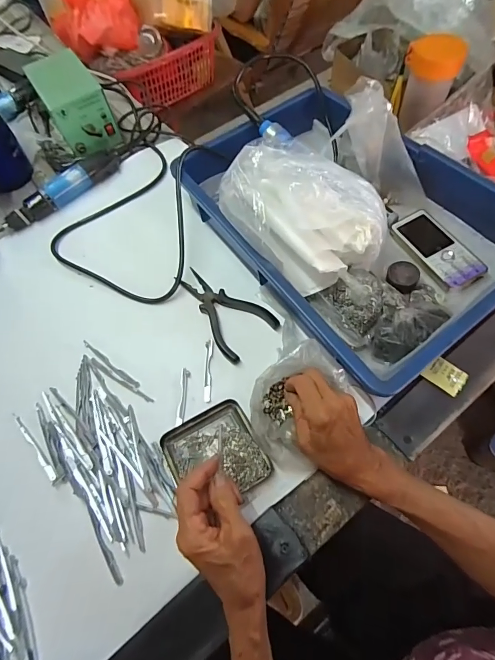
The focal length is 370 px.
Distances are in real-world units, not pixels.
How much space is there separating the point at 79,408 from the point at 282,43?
52.71 inches

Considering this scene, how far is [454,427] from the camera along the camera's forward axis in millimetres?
1054

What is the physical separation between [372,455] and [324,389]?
0.253 ft

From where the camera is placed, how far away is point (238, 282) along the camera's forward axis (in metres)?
0.512

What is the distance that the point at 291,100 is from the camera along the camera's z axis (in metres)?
0.591

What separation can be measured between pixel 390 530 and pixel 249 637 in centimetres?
20.9

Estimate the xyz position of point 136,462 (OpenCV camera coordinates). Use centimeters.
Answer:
(-12.2, 14.6, 41.0)

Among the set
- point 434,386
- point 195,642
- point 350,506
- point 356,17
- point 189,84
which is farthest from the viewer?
point 189,84

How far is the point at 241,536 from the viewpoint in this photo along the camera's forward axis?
0.966 feet

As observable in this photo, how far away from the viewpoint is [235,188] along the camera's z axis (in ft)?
1.435

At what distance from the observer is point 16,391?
468 mm

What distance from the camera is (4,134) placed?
600 millimetres

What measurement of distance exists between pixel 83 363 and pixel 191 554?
283 mm

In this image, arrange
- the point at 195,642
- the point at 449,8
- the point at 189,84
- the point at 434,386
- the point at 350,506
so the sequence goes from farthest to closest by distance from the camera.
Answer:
1. the point at 189,84
2. the point at 449,8
3. the point at 434,386
4. the point at 350,506
5. the point at 195,642

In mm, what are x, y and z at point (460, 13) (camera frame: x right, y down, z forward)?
(358, -532, 630)

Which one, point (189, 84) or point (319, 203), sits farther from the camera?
point (189, 84)

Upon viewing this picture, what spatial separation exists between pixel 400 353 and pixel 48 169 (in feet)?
2.204

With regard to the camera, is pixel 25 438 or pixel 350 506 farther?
pixel 25 438

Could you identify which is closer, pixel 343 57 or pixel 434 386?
pixel 434 386

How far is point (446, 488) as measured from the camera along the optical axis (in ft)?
3.254

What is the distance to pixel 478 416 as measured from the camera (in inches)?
41.27

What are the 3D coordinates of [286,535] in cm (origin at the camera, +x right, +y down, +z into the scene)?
(3.8, 20.0, 36.5)

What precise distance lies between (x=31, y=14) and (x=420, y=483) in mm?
1373
